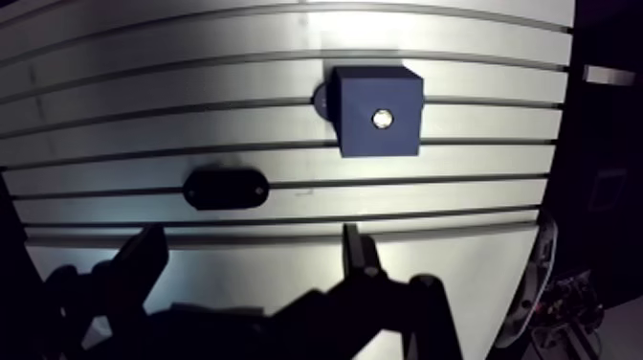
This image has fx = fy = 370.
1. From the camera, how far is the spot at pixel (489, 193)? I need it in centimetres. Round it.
45 cm
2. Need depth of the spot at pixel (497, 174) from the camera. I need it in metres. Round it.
0.44 m
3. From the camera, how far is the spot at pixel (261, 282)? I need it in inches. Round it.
19 in
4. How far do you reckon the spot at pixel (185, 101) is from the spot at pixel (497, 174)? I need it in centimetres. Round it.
39 cm
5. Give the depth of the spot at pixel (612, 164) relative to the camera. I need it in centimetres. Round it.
155 cm
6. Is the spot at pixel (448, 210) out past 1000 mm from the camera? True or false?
false
